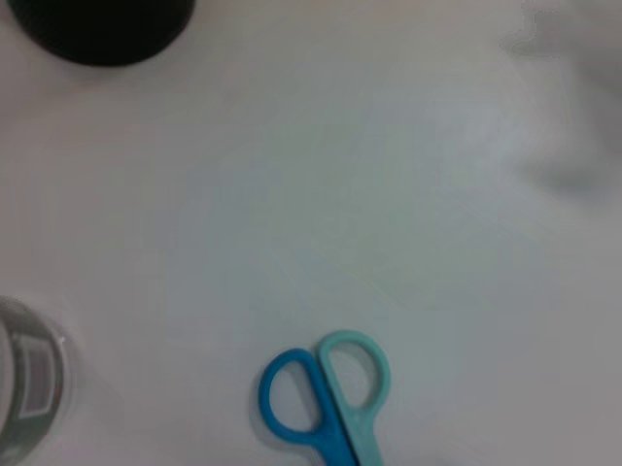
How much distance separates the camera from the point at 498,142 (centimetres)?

27.6

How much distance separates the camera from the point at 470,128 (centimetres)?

27.5

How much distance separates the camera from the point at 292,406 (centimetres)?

23.3

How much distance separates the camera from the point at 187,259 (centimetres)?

23.9

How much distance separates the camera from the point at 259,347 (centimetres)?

23.6

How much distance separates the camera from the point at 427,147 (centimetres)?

26.9

